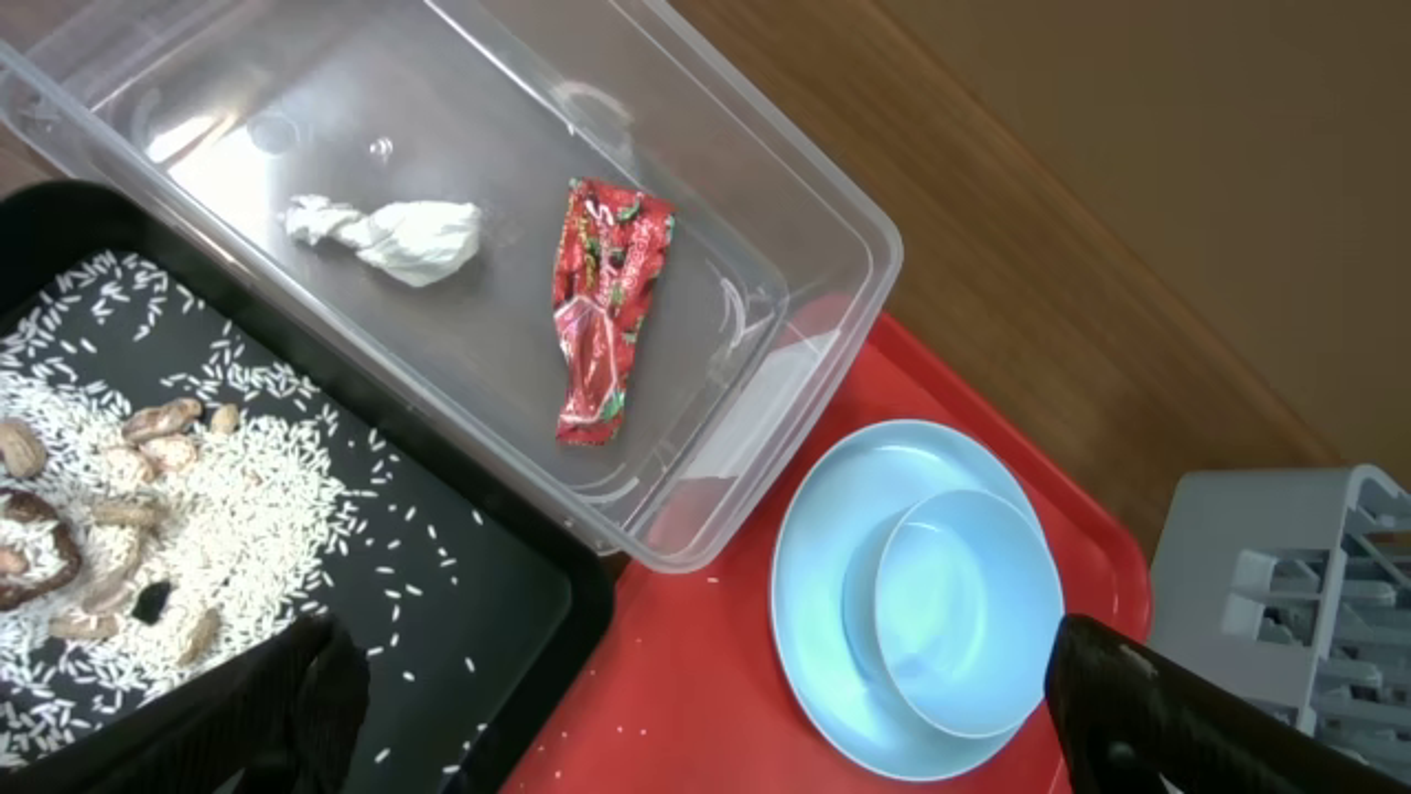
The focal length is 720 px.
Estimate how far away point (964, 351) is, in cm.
45.5
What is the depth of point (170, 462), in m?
0.28
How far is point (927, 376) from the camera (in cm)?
42.6
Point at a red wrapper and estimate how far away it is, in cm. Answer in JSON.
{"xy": [620, 221], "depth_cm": 36.4}
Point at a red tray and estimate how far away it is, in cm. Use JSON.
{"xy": [677, 717], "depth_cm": 33.6}
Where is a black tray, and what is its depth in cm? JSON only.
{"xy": [521, 616], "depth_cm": 31.9}
